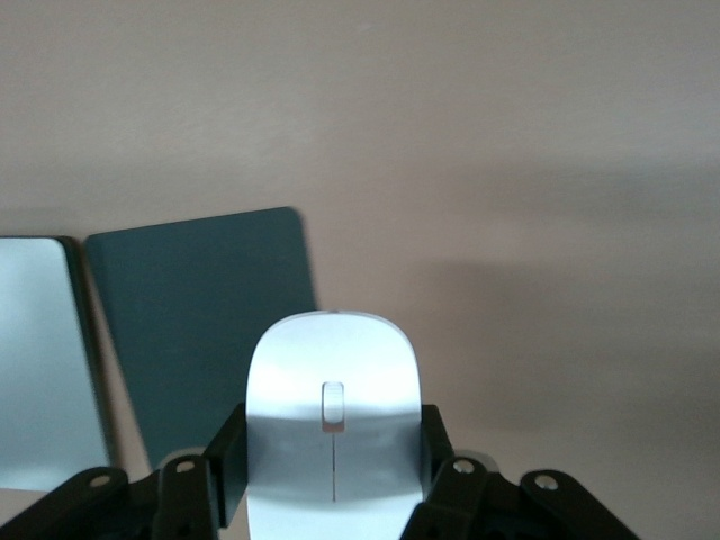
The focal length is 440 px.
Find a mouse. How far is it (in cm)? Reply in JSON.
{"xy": [334, 422], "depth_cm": 13.6}
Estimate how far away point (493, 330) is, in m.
0.285
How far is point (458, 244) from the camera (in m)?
0.274
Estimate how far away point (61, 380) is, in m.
0.323
